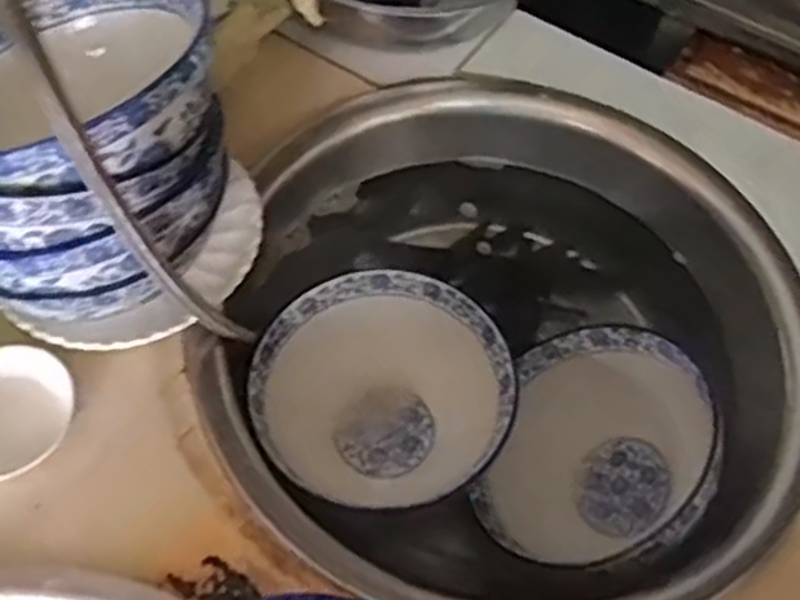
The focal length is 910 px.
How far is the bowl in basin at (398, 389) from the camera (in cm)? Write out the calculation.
Endpoints: (246, 389), (516, 389)
Actual size ≈ 21.5 cm
Size in the image = 516 − 246 = 270 px
Distance from the camera = focal length × actual size ÷ size in the image = 910 × 21.5 ÷ 270 = 72.5 cm
